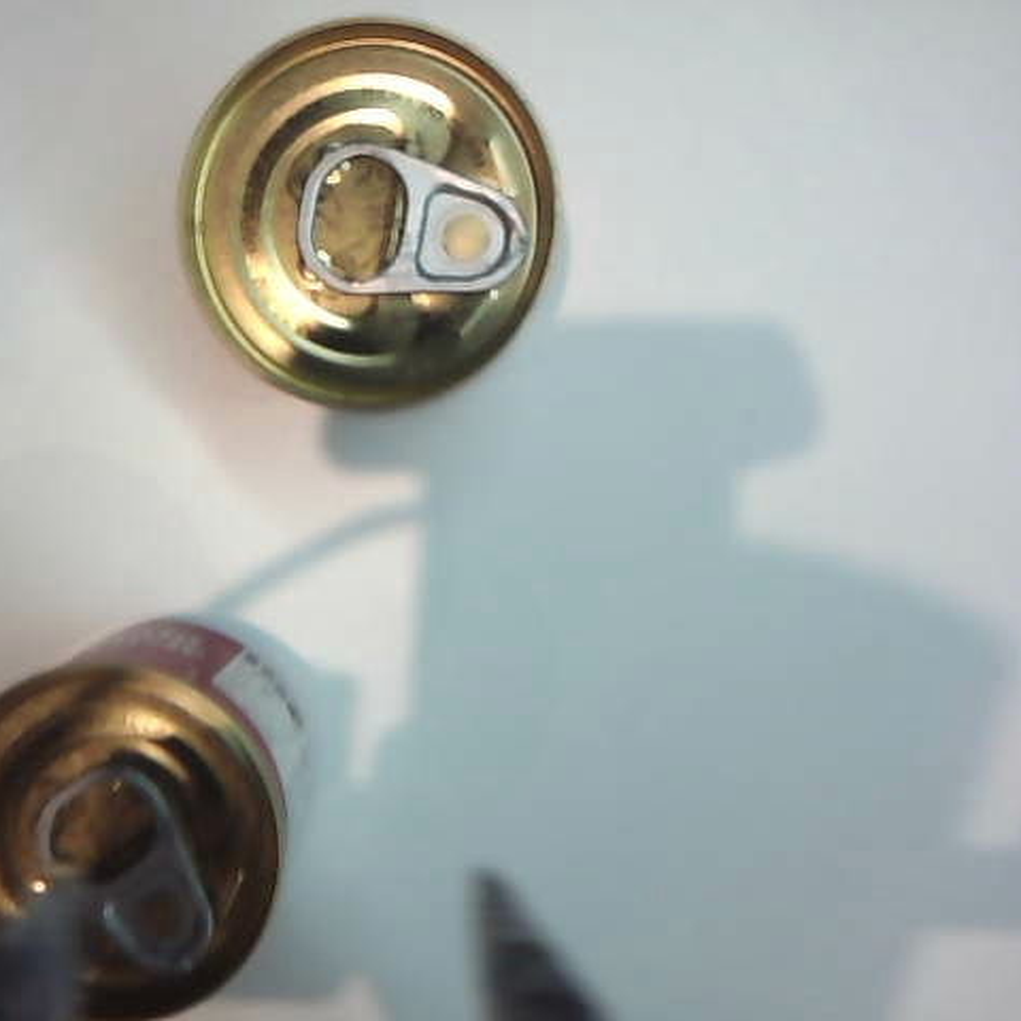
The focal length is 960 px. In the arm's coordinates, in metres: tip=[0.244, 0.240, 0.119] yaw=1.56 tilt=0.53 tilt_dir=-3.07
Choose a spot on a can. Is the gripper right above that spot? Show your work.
Can: at (369, 186)
Spot straight below the gripper: (354, 693)
Gap right in the picture ≈ 0.004 m
Gap up in the picture ≈ 0.083 m
Picture right, in the arm's axes = (cos(yaw), sin(yaw)) = (cos(1.56), sin(1.56)) = (0.011, 1.000)
Picture up, in the arm's axes = (-sin(yaw), cos(yaw)) = (-1.000, 0.011)
Move = gap right * picture right + gap up * picture up = 0.004 * (0.011, 1.000) + 0.083 * (-1.000, 0.011) = (-0.083, 0.005) m
Target = tip + move = (0.244, 0.240) + (-0.083, 0.005) = (0.161, 0.245) m
Distance to move = sqrt((-0.083)^2 + 0.005^2) = 0.083 m
Lined up (within 0.02 m)? 0.083 >= 0.02, so no
